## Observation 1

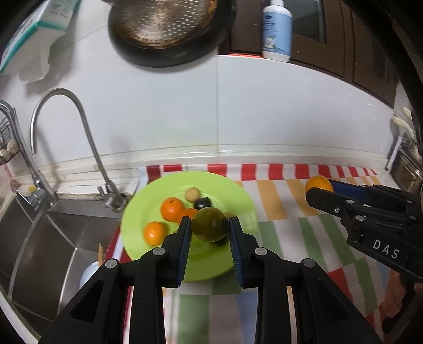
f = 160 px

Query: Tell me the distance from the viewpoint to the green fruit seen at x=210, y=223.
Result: 0.109 m
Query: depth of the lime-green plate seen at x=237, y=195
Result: 0.281 m
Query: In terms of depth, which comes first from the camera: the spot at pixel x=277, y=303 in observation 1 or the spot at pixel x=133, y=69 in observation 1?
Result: the spot at pixel x=277, y=303 in observation 1
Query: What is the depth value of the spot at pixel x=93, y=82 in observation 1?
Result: 0.224 m
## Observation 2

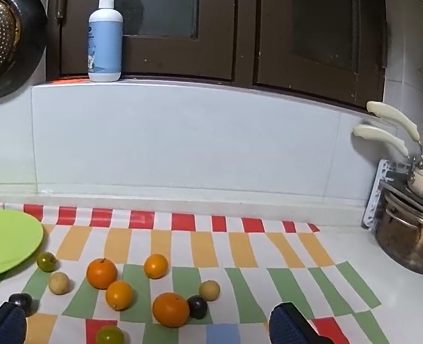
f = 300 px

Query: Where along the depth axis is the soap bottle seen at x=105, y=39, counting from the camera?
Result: 0.445 m
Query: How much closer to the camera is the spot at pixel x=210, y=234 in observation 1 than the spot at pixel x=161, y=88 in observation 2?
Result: 0.375 m
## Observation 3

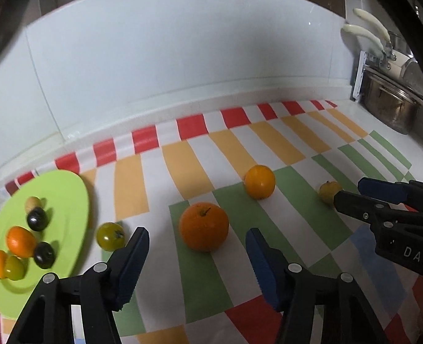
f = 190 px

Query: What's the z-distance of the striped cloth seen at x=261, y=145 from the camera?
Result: 0.258 m
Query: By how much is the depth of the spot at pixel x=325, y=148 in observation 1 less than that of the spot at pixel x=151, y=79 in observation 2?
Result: 0.176 m
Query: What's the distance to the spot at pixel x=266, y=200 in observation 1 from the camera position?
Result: 0.292 m
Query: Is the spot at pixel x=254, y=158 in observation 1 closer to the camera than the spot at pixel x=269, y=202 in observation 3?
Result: no
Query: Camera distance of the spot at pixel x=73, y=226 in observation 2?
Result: 0.471 m
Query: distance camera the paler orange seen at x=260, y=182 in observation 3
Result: 0.176 m
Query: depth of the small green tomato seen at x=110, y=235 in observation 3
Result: 0.137 m
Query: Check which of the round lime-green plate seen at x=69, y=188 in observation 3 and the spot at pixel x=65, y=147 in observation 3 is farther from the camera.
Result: the spot at pixel x=65, y=147 in observation 3
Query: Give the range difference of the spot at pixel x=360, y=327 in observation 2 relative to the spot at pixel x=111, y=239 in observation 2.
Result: -0.130 m
